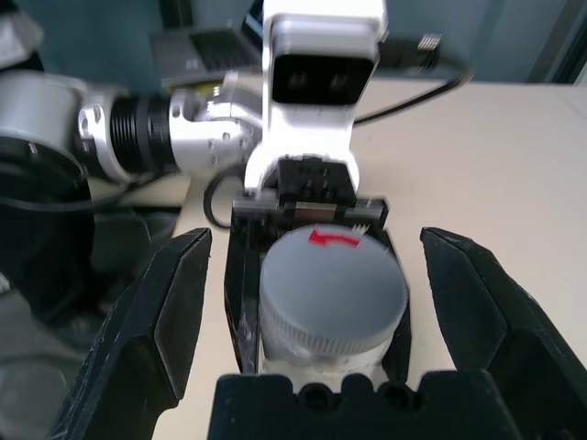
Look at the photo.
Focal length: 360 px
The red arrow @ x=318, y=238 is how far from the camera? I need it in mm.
around 139 mm

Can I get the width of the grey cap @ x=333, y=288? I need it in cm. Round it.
around 5 cm

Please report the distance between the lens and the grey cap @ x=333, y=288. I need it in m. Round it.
around 0.12 m

